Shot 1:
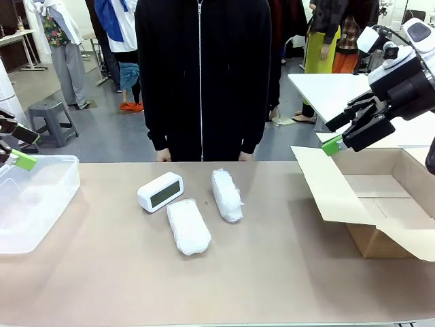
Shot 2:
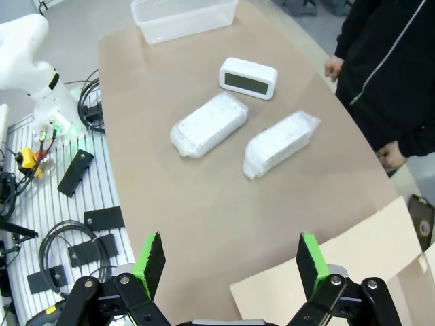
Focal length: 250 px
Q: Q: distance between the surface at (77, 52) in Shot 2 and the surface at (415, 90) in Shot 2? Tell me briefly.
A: Roughly 104.2 inches.
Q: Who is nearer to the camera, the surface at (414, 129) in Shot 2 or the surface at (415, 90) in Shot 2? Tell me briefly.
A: It looks like the surface at (415, 90) in Shot 2 is nearer.
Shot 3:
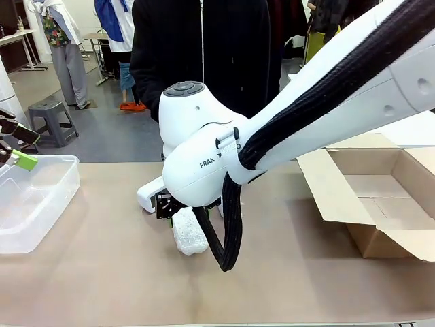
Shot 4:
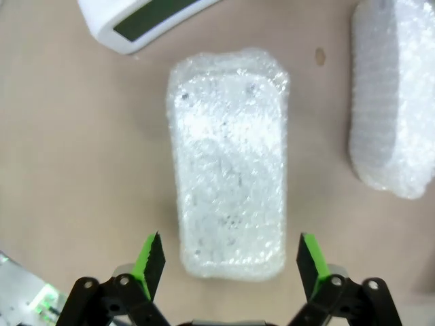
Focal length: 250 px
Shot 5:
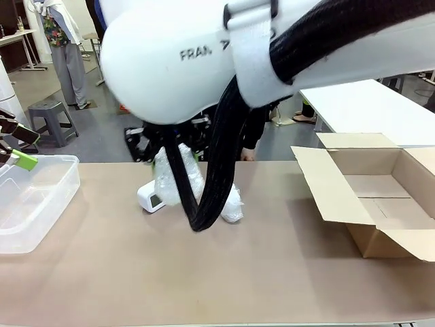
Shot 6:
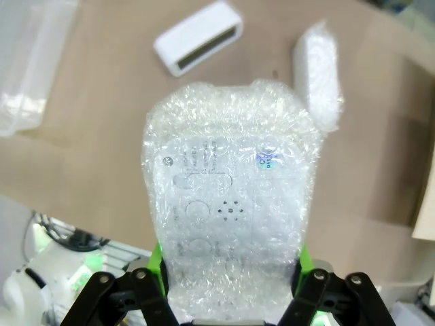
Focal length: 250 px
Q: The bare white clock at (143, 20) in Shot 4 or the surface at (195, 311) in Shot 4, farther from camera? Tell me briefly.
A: the surface at (195, 311) in Shot 4
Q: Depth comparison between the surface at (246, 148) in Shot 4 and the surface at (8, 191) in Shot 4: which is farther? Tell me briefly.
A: The surface at (8, 191) in Shot 4 is more distant.
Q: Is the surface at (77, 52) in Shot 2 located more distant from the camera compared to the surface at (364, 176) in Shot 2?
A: yes
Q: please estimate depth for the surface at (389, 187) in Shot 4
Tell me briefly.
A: Roughly 5.9 inches from the viewpoint.
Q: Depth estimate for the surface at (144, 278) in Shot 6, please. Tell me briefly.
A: It's 3.7 inches away.
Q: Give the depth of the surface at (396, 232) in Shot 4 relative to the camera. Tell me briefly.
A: Roughly 8.5 inches from the viewpoint.
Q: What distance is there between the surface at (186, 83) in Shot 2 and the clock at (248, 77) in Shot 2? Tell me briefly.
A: Somewhere around 6.7 inches.
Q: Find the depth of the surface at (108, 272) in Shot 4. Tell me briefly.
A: The depth is 9.8 inches.
